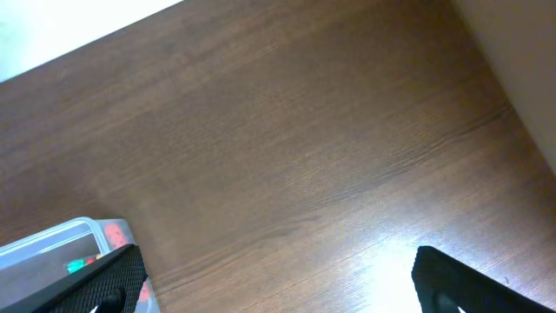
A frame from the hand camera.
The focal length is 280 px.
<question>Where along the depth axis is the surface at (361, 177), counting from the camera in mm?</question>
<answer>446mm.</answer>
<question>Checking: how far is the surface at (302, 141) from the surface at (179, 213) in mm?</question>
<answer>223mm.</answer>
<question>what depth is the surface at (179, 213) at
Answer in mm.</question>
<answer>436mm.</answer>
